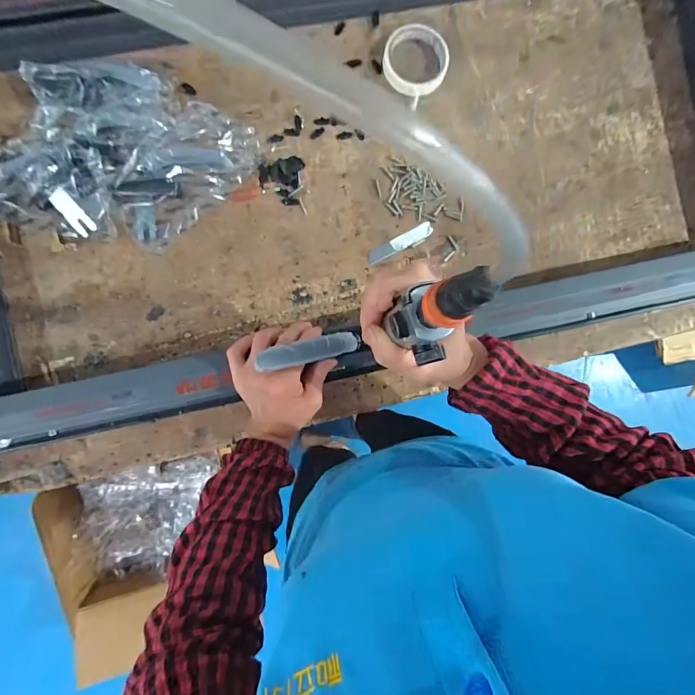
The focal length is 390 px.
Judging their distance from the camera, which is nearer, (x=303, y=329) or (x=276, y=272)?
(x=303, y=329)

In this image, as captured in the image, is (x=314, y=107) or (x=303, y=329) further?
(x=314, y=107)

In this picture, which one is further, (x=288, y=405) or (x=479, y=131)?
(x=479, y=131)

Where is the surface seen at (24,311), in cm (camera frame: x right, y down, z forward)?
(-42.9, -4.8, 51.3)

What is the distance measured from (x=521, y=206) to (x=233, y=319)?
0.445 m

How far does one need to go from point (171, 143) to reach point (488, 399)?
500mm

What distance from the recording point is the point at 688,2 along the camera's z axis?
575mm

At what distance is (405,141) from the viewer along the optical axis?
1.799 ft

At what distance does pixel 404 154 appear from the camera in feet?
1.804

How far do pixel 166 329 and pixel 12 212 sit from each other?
24.7cm

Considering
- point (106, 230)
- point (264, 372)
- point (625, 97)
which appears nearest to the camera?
point (264, 372)

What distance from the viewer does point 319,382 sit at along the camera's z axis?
46.2 cm

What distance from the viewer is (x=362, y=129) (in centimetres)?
54.5

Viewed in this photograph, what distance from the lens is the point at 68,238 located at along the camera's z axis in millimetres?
518

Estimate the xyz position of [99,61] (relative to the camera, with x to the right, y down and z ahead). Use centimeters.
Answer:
(-32.2, -37.1, 50.0)

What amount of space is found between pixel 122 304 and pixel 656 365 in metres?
1.600

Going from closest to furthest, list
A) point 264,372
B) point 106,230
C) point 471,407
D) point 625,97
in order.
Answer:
point 471,407
point 264,372
point 106,230
point 625,97

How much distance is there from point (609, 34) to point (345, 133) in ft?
1.381

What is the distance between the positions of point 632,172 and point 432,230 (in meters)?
0.313

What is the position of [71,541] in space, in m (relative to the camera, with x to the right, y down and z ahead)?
(-0.799, 0.561, 1.116)

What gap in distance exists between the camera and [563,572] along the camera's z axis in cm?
22.6

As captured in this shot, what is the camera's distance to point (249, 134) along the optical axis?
527 mm

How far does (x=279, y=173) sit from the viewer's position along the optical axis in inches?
21.15
